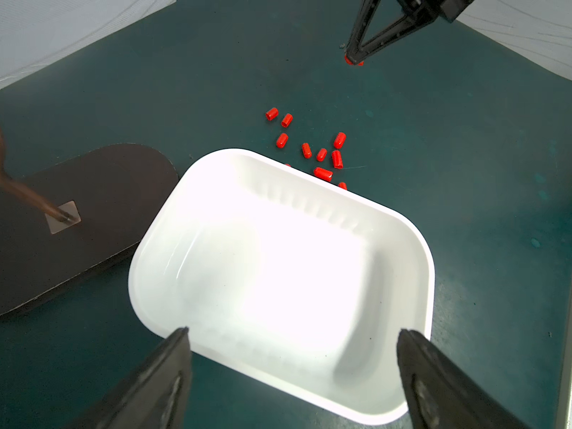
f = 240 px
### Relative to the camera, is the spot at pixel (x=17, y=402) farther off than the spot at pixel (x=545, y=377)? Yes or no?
no

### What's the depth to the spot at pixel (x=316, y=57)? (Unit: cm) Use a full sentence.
Looking through the camera, the spot at pixel (x=316, y=57) is about 39.6 cm away.

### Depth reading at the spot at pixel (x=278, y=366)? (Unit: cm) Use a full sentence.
Judging by eye, the spot at pixel (x=278, y=366) is 22.7 cm from the camera.

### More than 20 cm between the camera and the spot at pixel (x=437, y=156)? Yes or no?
yes

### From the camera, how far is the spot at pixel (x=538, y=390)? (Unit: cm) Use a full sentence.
The camera depth at the spot at pixel (x=538, y=390) is 24.6 cm.

